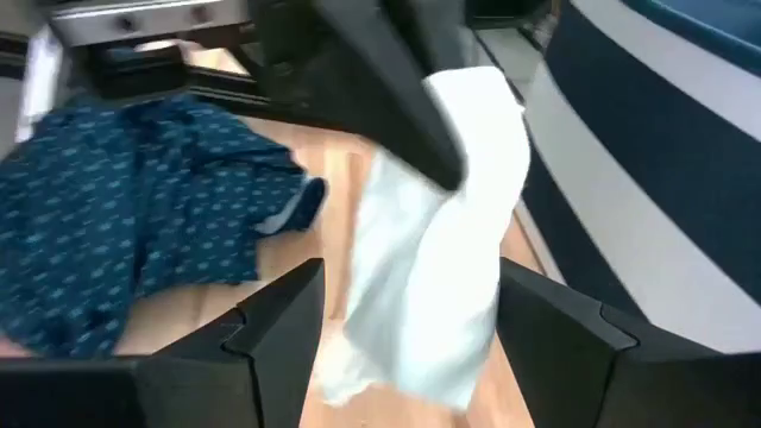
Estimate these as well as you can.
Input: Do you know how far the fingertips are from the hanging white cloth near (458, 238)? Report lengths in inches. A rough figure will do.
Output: 1 inch
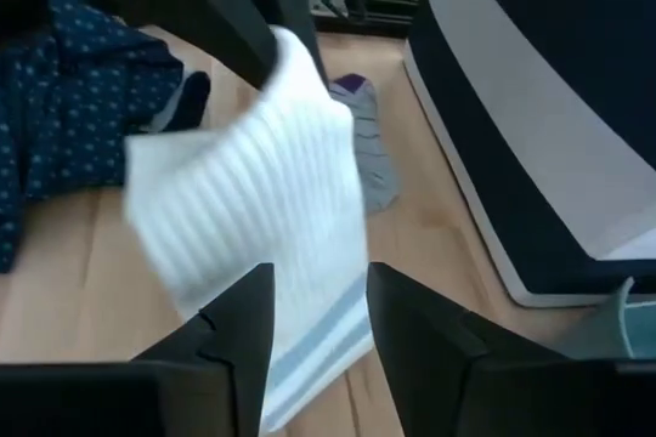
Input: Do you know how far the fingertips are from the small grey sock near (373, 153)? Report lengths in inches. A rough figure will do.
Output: 11 inches
